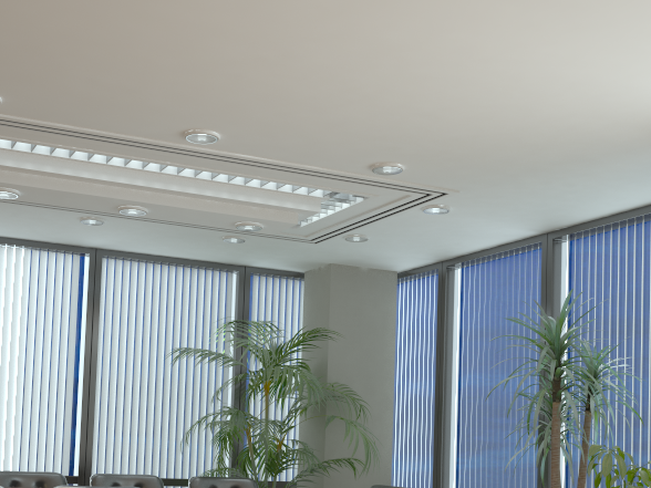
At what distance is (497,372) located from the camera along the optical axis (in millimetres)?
9092

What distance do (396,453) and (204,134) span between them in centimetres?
542

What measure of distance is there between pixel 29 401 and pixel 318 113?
195 inches

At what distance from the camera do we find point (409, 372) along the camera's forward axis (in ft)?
34.1

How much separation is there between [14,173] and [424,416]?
5134 mm

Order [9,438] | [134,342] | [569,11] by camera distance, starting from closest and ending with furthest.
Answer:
[569,11] → [9,438] → [134,342]

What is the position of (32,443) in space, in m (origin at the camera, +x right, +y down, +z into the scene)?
(-2.82, 1.90, 9.08)

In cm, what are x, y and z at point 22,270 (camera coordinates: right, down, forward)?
(-294, 24, 933)

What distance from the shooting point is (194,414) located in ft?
32.5

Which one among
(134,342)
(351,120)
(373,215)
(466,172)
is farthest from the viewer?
(134,342)

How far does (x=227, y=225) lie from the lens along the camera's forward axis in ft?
25.3

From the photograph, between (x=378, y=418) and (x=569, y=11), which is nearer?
(x=569, y=11)

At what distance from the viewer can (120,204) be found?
712cm

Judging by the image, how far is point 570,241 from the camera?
8514 mm

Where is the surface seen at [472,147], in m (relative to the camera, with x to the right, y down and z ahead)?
(0.90, -0.58, 6.32)

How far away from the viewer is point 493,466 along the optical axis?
352 inches

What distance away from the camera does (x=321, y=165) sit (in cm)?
674

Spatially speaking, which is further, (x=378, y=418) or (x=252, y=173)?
(x=378, y=418)

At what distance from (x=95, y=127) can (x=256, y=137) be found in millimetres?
987

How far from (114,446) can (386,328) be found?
308 centimetres

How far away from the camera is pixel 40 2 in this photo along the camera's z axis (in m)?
4.39

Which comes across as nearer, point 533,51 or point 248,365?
point 533,51

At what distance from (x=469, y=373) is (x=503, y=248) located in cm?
128
